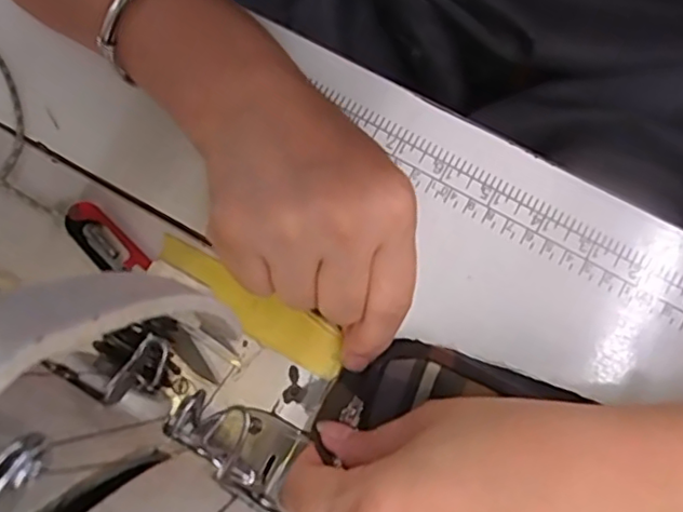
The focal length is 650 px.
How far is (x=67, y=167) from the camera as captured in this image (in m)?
0.322

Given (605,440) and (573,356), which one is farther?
(573,356)

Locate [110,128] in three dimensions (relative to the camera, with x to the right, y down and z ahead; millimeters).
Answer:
(-113, -63, 317)

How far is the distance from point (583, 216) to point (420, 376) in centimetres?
11.0

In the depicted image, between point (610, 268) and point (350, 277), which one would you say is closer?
point (350, 277)

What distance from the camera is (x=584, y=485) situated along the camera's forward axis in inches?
8.16

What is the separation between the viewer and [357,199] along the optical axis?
0.771ft

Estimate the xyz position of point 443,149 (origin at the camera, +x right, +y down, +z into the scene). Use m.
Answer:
(0.049, -0.051, 0.313)

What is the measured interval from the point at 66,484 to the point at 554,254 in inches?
10.11

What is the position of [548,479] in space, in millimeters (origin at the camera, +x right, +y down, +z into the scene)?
(67, 72, 210)

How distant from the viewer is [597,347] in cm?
29.4

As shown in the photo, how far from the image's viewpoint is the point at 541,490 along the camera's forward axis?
0.687 ft

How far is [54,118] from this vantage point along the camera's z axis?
0.323m

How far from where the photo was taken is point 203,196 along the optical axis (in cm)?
31.7

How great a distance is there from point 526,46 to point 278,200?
0.774 ft

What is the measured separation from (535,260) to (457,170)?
5.6 centimetres

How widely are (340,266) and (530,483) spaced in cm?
10.0

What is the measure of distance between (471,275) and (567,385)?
65mm

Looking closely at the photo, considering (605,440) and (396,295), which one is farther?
(396,295)

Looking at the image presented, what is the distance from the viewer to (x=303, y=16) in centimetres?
50.0

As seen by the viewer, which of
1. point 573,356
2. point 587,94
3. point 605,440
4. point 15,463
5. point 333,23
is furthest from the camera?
point 333,23

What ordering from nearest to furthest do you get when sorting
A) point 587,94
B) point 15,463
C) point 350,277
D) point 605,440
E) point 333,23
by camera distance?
point 15,463, point 605,440, point 350,277, point 587,94, point 333,23

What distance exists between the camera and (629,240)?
0.300 m
